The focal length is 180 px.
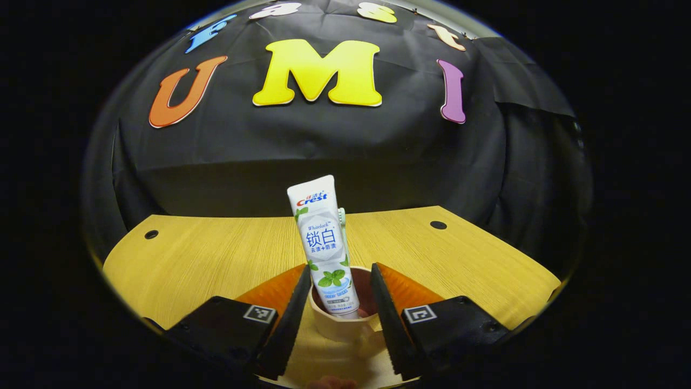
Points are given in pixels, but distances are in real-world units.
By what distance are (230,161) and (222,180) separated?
2.46 inches

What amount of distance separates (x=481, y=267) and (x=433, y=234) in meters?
0.168

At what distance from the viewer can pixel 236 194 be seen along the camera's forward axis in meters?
0.401

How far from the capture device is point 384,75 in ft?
1.232

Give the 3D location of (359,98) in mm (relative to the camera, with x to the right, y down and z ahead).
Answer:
(38, -301, 390)

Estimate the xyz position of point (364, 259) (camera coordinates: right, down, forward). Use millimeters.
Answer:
(36, 133, 296)

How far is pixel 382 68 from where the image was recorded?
36.8 centimetres

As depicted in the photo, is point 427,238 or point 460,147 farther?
point 460,147

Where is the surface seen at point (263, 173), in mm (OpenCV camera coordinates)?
(-211, -67, 402)

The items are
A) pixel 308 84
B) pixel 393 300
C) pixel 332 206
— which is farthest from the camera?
pixel 308 84

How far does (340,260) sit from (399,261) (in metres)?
0.208

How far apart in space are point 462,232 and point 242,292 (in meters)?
0.537

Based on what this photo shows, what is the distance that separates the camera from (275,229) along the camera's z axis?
399 mm

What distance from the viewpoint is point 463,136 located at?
502 millimetres

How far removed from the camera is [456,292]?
191mm

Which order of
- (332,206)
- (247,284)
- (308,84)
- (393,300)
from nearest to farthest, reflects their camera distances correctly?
(393,300), (332,206), (247,284), (308,84)

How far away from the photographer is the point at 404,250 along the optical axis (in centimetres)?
32.3

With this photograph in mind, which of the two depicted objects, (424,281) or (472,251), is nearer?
(424,281)

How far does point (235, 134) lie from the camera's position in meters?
0.350

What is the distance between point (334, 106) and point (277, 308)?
46.6 centimetres

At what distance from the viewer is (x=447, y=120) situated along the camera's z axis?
46.1 centimetres

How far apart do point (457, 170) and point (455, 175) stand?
24 millimetres

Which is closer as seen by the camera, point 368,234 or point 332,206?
point 332,206
